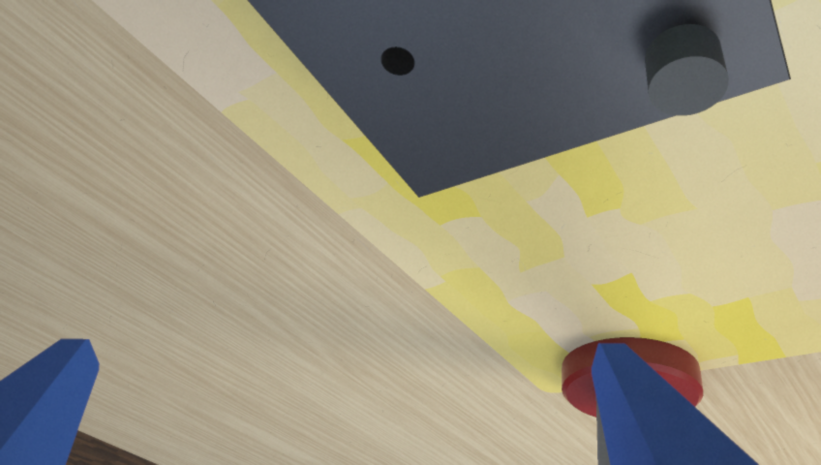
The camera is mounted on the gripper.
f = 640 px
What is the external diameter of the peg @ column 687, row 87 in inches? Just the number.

0.9

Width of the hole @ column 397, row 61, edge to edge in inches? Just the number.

0.5

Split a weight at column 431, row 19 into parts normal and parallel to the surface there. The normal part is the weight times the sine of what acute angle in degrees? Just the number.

90

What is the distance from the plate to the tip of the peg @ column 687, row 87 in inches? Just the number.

0.6

